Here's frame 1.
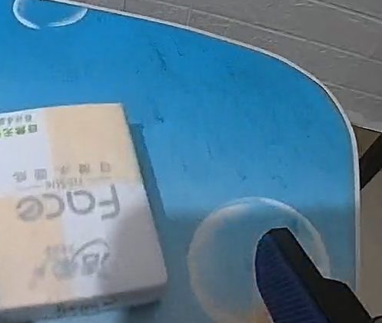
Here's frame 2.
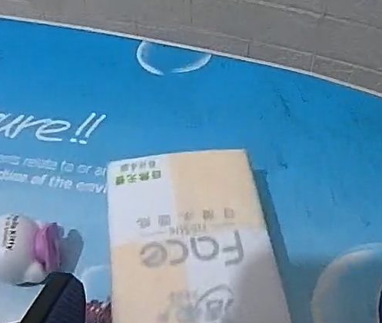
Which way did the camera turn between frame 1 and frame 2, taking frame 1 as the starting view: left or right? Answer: left
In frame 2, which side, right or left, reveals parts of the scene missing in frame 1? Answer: left
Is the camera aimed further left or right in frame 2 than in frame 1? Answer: left
